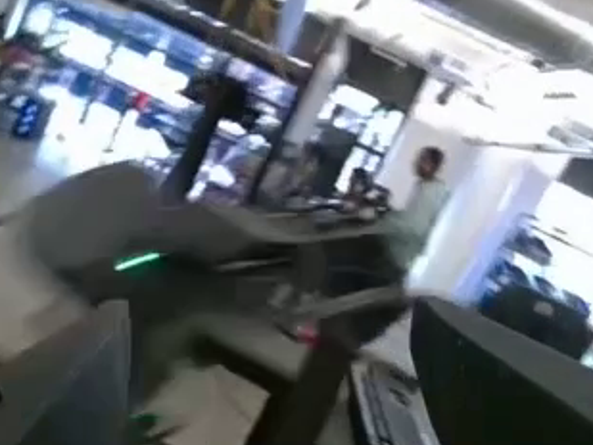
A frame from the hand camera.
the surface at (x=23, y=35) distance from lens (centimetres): 527
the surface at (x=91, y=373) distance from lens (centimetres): 8
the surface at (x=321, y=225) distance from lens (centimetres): 50
